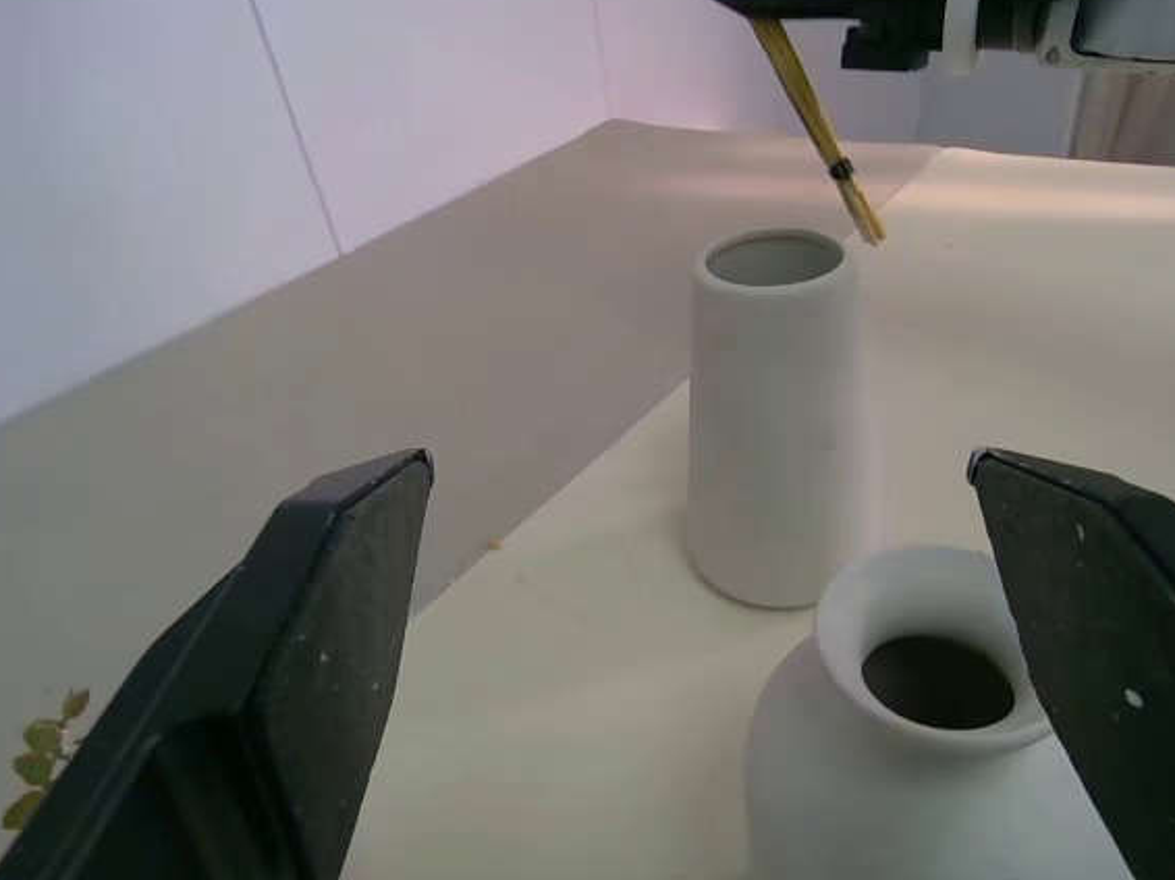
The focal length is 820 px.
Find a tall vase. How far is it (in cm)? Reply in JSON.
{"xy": [773, 418], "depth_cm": 28.1}
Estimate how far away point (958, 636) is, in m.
0.165
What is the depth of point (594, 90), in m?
0.932
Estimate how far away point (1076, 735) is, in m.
0.082
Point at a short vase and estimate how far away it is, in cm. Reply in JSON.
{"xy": [931, 750], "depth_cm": 13.7}
